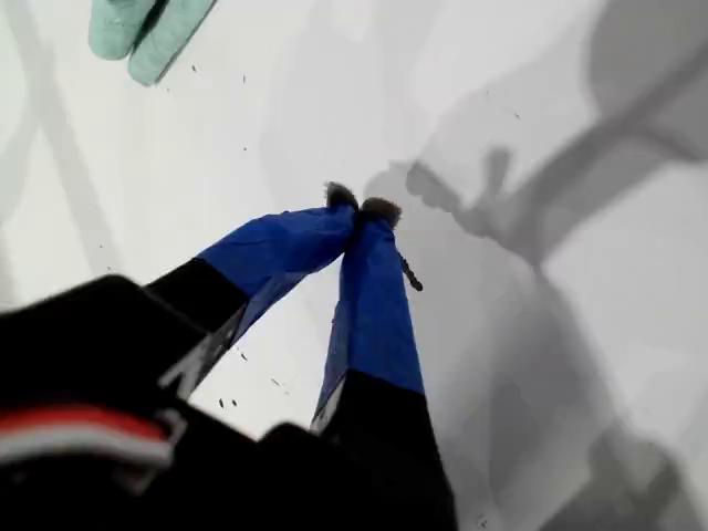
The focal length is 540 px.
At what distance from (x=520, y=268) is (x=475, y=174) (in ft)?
0.104

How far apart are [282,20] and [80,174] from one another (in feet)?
0.591

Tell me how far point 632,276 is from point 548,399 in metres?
0.047

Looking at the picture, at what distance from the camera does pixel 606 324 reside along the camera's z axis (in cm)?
15.4

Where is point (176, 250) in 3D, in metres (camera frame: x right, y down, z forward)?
(-0.088, -0.008, 0.275)

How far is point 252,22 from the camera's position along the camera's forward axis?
0.682 feet

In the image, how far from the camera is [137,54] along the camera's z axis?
0.791 ft

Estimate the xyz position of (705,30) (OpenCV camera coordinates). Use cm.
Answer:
(8.1, -5.4, 12.5)

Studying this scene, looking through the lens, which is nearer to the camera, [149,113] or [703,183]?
[703,183]

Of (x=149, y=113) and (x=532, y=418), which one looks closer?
(x=532, y=418)

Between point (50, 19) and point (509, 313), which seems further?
point (50, 19)

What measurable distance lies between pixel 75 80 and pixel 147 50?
0.088m

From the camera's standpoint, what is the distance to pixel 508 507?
186mm

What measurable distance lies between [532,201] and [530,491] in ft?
0.314

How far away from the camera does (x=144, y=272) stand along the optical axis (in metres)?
0.297

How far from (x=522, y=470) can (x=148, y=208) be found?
8.38 inches

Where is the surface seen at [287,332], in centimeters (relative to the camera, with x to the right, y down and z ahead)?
(-2.8, 2.9, 23.7)

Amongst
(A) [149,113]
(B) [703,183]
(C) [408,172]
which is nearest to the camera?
(B) [703,183]

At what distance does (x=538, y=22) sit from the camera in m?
0.146

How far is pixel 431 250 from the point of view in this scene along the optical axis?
0.596 ft

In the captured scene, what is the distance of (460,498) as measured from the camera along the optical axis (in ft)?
0.655

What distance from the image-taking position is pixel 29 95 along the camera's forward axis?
13.18 inches

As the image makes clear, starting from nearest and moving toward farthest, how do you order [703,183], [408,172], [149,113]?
1. [703,183]
2. [408,172]
3. [149,113]
